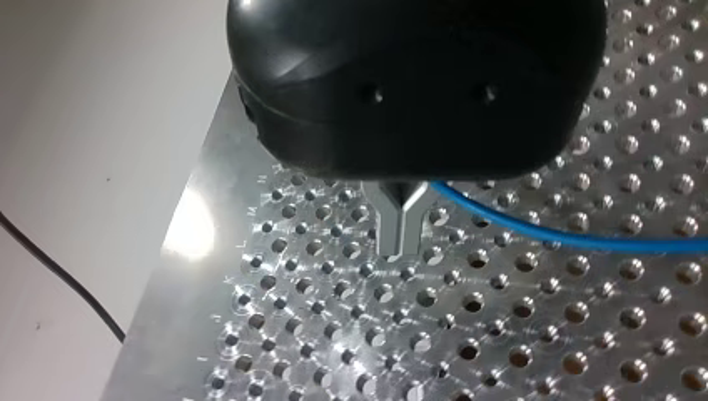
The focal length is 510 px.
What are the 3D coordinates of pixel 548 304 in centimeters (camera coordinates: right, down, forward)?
(7.9, 3.9, 21.1)

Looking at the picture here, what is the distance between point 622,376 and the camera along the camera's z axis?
19.2 centimetres

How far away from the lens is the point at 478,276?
0.224 meters

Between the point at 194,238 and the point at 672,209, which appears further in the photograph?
the point at 194,238

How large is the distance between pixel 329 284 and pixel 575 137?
13.6 centimetres

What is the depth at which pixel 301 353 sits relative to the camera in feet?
0.759

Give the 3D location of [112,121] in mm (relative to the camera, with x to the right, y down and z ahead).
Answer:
(-678, -249, 1407)

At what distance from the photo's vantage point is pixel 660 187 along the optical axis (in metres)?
0.219

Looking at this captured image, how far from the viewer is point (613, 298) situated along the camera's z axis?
205 millimetres

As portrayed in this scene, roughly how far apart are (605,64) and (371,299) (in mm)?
165

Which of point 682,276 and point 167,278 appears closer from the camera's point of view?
point 682,276

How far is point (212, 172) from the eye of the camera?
0.300 metres

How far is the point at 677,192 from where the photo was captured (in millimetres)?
216

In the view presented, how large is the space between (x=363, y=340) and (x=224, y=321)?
0.072 metres

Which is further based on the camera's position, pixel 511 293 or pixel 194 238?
pixel 194 238

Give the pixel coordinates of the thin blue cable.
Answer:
(545,234)

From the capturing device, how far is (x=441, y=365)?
21.2 centimetres

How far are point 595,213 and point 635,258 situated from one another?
25 millimetres
